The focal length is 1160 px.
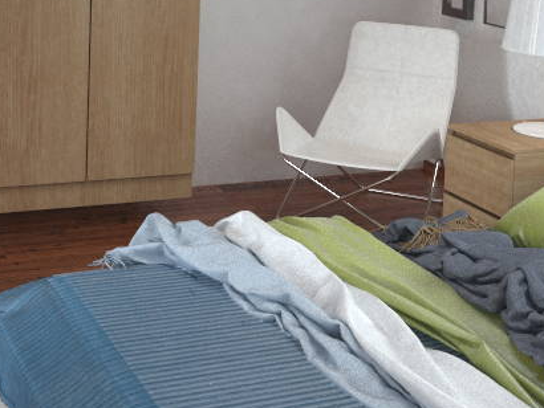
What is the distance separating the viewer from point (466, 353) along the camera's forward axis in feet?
9.10

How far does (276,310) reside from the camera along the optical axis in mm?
3007

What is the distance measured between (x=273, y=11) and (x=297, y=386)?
2913mm

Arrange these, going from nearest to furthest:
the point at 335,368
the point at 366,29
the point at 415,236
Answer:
the point at 335,368 → the point at 415,236 → the point at 366,29

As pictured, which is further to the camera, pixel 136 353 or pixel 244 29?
pixel 244 29

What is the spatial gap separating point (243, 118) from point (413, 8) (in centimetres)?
101

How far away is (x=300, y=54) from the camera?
5419mm

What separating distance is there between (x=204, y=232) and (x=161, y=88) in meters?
1.22

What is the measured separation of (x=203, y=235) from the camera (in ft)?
11.1

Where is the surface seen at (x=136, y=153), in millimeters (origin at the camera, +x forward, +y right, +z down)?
(4598, -531, -203)

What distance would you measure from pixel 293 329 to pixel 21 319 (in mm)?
761

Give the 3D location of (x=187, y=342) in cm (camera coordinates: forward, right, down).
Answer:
(290, -20, 32)

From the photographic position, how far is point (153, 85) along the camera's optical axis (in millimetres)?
4551

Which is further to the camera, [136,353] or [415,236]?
[415,236]

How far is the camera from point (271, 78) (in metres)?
5.39

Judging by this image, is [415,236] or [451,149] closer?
[415,236]

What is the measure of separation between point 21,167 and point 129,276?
1277mm

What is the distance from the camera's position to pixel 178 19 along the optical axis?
14.8 feet

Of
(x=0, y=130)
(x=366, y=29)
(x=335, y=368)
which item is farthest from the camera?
(x=366, y=29)

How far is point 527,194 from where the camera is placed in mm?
4106

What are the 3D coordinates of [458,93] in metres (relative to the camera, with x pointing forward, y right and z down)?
(5.49, 0.89, -0.52)

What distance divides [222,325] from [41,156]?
1.69m

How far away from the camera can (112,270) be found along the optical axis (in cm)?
337
